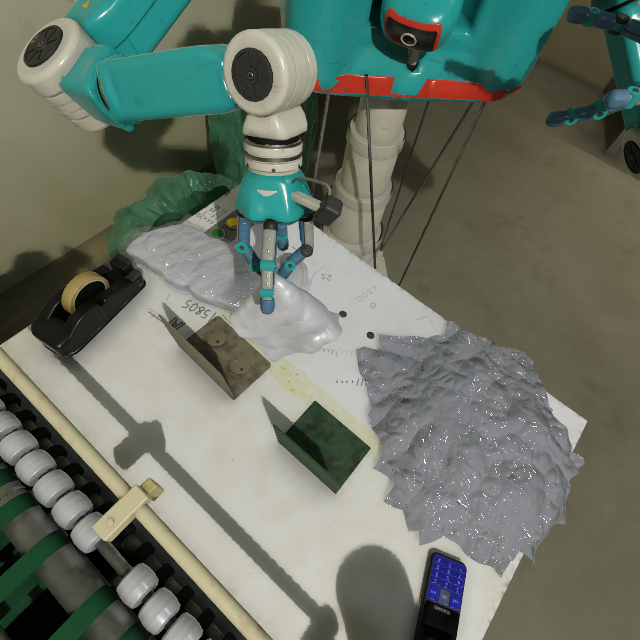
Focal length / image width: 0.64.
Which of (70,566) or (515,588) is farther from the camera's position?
(515,588)

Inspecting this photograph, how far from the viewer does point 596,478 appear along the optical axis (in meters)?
1.410

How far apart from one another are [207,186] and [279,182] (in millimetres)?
1066

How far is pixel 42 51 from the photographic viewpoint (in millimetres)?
470

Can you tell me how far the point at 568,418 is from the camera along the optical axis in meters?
0.688

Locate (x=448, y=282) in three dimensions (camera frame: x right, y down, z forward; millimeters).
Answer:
(541, -158, 1758)

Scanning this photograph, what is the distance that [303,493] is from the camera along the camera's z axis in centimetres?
58.6

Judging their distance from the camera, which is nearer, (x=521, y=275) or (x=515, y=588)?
(x=515, y=588)

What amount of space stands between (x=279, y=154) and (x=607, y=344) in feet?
5.832

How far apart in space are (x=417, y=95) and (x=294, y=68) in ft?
1.403

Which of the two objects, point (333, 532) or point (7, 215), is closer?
point (333, 532)

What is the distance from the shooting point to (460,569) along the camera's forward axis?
0.550 metres

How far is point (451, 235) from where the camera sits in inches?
74.60

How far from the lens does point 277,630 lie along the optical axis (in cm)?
50.7

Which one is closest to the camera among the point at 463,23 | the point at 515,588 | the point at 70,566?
the point at 70,566

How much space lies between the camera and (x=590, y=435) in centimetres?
148.5

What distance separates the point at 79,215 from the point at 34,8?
627 mm

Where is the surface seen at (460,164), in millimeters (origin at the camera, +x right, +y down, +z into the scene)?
(724, -801, 2151)

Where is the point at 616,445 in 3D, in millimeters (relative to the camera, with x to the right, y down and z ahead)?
(1049, 444, 1477)

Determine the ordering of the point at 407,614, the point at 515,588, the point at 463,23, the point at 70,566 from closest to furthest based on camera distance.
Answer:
1. the point at 70,566
2. the point at 407,614
3. the point at 463,23
4. the point at 515,588

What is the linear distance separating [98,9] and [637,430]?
6.242 ft

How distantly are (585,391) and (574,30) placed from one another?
7.633 feet

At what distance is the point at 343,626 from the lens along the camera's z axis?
0.516 meters
